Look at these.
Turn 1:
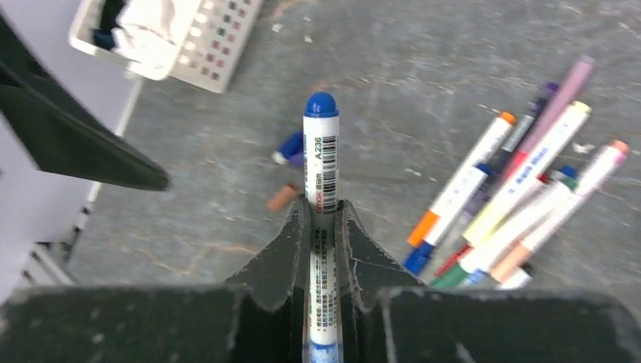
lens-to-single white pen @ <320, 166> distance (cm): 13.1
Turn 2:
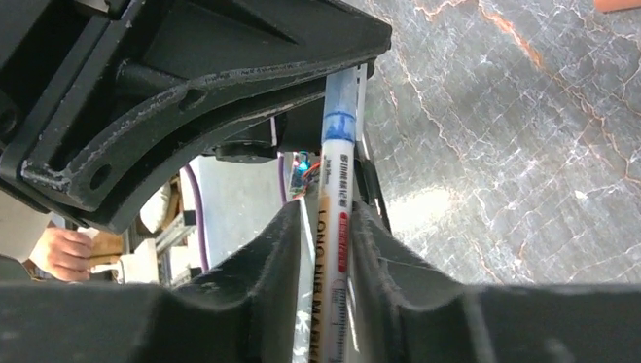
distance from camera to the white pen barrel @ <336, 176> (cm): 13.8
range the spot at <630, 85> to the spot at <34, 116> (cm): 25.7
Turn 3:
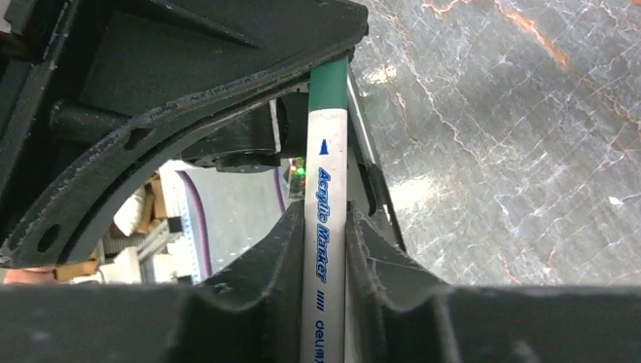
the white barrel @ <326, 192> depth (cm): 12.6
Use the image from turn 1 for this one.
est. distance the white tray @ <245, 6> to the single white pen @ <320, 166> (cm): 37.2
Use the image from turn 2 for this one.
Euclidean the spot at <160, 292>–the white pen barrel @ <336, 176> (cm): 10.5
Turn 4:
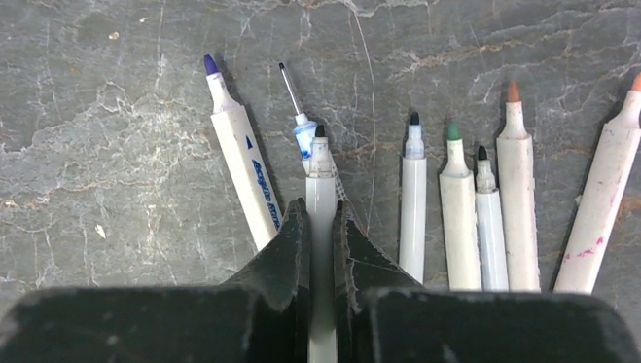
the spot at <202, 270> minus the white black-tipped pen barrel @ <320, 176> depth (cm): 4.5
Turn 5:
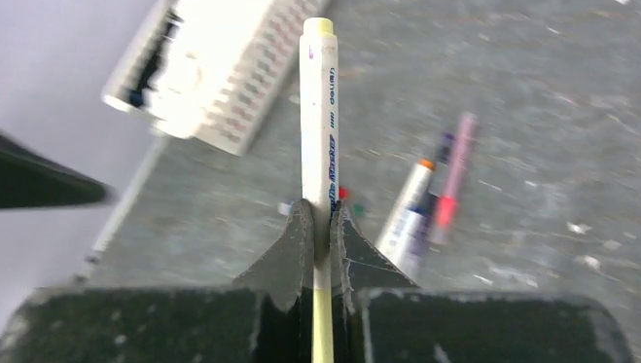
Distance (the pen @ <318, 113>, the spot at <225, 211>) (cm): 37.6
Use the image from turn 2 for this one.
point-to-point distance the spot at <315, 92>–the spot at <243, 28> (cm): 3.7
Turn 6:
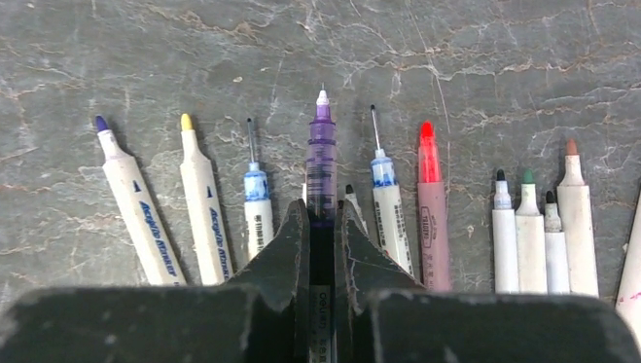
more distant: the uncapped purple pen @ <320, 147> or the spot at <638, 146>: spot at <638, 146>
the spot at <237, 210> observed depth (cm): 18.1
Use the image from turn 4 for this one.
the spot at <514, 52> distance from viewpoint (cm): 15.2
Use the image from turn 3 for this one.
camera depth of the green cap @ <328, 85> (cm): 13.5
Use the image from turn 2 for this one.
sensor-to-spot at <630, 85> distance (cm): 21.0
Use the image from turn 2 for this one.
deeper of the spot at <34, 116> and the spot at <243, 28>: spot at <243, 28>
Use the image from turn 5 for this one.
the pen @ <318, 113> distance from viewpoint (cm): 12.8
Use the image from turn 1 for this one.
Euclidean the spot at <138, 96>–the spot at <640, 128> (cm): 53.7
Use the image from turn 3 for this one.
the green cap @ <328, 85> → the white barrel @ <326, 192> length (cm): 3.5
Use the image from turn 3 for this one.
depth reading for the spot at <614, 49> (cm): 21.8
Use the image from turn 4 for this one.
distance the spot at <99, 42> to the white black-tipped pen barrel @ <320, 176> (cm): 9.7
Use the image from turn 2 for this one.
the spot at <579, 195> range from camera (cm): 23.5
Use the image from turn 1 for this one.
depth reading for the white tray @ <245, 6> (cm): 44.4
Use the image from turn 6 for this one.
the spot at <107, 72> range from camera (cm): 18.0
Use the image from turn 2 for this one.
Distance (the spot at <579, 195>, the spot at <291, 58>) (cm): 19.0
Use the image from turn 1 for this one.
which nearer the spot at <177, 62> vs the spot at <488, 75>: spot at <488, 75>
